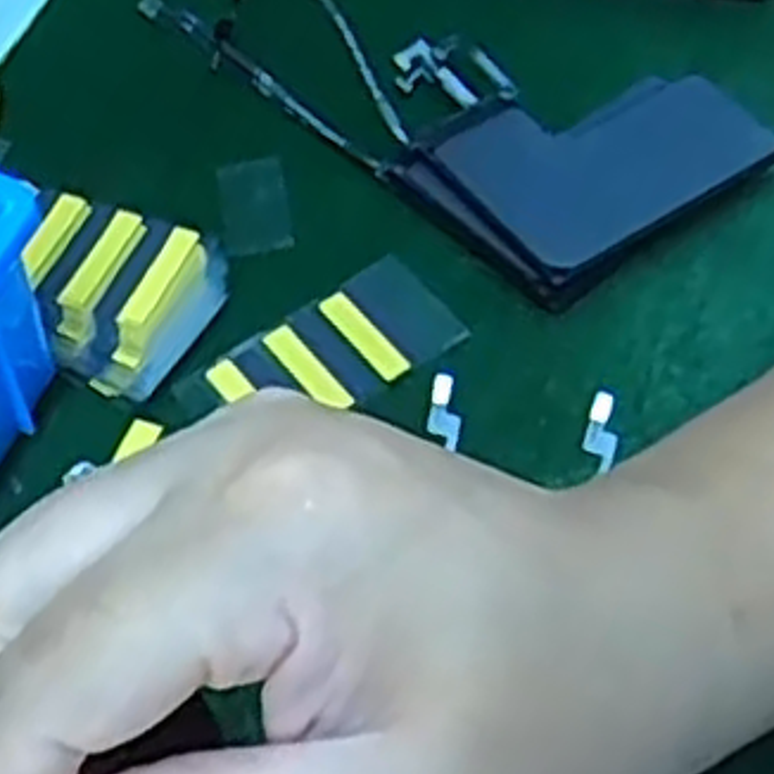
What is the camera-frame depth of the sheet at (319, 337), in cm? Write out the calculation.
Edges: (177, 418), (416, 274)
Real span parallel to the image plane ≈ 6.8 cm
Span in pixels = √((416 - 177)² + (418 - 274)²) = 279 px
Focal length ≈ 1390 px
Depth = focal length × real span / span in pixels = 1390 × 6.8 / 279 = 33.9 cm
